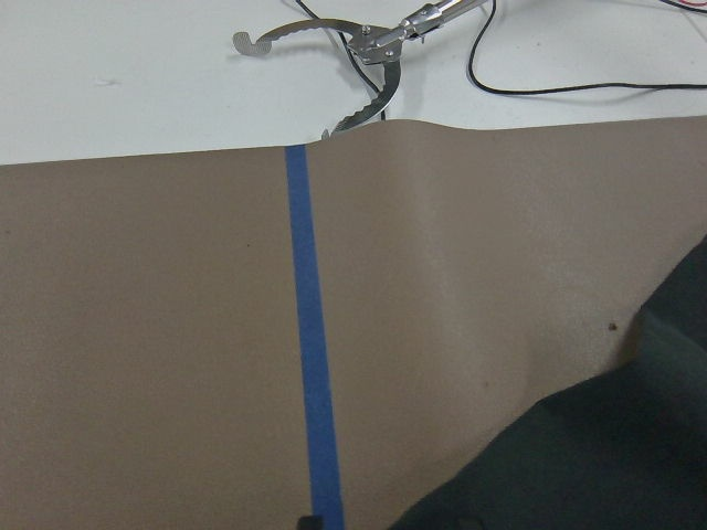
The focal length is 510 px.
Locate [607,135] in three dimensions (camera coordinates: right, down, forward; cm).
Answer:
(13.3, -7.0, 27.0)

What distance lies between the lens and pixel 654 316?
0.20 meters

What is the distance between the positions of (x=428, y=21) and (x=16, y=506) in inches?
17.39

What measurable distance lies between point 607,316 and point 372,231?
104 millimetres

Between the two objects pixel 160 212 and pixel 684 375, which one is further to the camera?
pixel 160 212

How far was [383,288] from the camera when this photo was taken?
0.21 meters

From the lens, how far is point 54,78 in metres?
0.44

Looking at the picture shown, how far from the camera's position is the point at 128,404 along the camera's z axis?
0.19 m

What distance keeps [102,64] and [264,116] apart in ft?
0.53

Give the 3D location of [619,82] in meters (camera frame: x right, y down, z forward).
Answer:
(0.239, -0.168, 0.462)

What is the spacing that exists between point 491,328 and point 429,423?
48 millimetres

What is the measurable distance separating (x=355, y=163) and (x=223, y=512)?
6.35 inches

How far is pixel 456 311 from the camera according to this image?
0.691ft

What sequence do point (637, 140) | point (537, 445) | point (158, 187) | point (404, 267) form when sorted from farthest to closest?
1. point (637, 140)
2. point (158, 187)
3. point (404, 267)
4. point (537, 445)

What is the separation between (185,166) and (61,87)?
0.27 m

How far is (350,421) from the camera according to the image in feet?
0.61

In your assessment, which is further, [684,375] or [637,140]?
[637,140]

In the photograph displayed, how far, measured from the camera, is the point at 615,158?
261mm

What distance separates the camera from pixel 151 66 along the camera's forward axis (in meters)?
0.45

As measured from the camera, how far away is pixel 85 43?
0.47 m

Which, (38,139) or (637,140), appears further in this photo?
(38,139)

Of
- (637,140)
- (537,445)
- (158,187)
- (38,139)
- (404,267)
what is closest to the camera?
(537,445)

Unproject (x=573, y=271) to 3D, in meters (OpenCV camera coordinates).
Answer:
(0.095, 0.001, 0.223)
